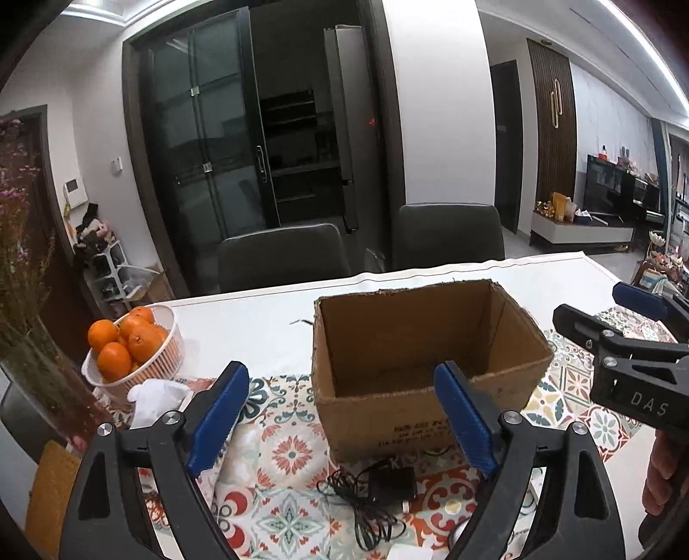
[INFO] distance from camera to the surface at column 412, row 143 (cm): 119.0
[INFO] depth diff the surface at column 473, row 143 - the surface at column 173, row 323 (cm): 74.4
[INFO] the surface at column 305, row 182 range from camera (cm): 204.0
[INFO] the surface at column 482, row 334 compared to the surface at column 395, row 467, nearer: surface at column 395, row 467
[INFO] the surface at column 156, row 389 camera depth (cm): 25.7
